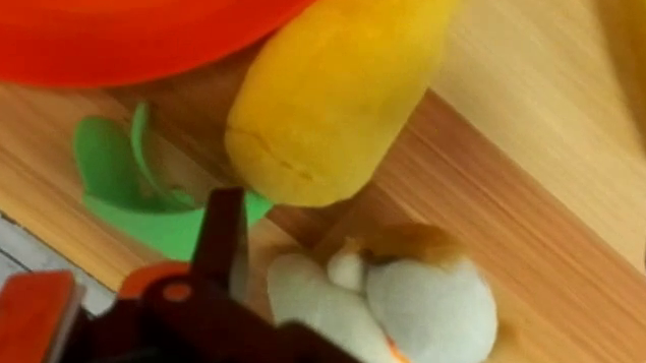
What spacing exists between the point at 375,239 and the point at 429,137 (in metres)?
0.033

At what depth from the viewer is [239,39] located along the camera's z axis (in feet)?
0.605

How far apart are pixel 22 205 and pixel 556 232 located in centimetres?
16.0

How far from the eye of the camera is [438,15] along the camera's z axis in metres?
0.174

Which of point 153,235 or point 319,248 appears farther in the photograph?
point 319,248

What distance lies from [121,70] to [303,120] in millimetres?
53

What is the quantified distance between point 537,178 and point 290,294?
0.260 ft

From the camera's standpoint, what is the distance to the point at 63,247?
22.9 cm

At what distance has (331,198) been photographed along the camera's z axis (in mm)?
188

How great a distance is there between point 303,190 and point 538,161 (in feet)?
0.249

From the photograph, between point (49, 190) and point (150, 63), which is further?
point (49, 190)

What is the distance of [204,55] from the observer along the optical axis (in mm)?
185

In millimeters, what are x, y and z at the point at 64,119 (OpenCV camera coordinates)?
(-74, -18, 213)

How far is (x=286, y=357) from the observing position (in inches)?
3.60

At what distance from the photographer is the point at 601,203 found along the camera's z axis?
221mm

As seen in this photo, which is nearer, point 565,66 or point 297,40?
point 297,40

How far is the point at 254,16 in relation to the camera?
0.186m

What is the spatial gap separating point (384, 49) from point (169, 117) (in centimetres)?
7.2

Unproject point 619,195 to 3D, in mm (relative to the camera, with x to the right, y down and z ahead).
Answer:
(87, 4, 220)

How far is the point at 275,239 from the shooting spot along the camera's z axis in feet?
0.741

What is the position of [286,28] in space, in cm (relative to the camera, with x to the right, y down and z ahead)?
(-0.9, -3.7, 17.8)
